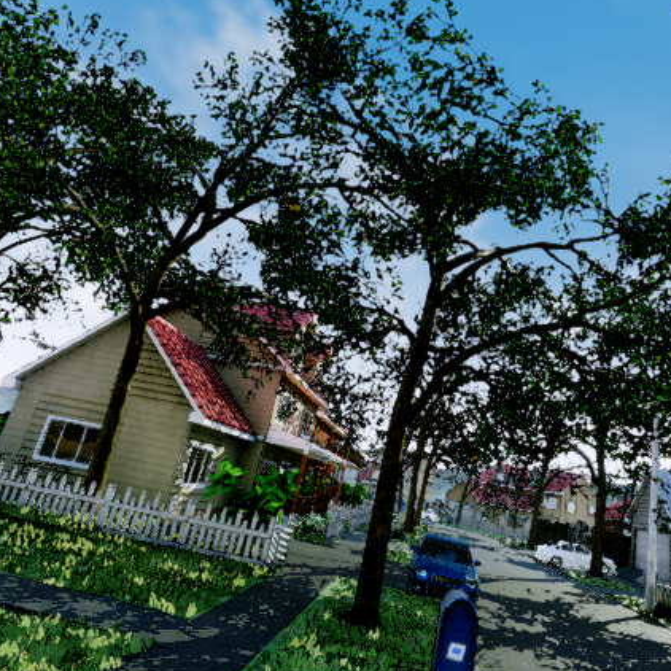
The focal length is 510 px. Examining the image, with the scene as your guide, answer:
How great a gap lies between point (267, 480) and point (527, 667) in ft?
25.8

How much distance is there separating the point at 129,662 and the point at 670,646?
12.9 meters

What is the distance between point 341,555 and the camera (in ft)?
55.3

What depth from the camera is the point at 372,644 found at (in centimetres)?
791

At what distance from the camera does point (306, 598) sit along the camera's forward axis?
1013 centimetres

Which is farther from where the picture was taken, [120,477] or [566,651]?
[120,477]

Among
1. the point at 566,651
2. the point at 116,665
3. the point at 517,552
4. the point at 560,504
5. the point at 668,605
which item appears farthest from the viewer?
the point at 560,504

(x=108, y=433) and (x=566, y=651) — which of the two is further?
(x=108, y=433)

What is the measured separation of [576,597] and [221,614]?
1521 cm

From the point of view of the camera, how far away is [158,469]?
663 inches

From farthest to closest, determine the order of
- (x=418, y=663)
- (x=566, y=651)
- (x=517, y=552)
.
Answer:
(x=517, y=552) > (x=566, y=651) > (x=418, y=663)

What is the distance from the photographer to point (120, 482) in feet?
55.5

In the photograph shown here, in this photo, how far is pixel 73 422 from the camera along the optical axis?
17800mm

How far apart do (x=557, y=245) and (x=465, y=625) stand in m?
8.57

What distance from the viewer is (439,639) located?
565 cm

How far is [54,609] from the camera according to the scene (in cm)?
713

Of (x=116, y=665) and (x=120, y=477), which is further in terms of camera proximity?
(x=120, y=477)

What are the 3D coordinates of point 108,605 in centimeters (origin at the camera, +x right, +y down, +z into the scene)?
(-313, 382, 774)

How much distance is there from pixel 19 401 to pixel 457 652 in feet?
56.6

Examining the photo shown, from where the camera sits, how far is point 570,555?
28771mm

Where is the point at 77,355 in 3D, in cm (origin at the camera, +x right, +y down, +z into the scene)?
(-853, 66, 1855)

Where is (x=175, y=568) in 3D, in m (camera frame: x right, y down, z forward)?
(-2.95, 4.45, 10.24)

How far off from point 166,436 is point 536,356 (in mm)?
13445
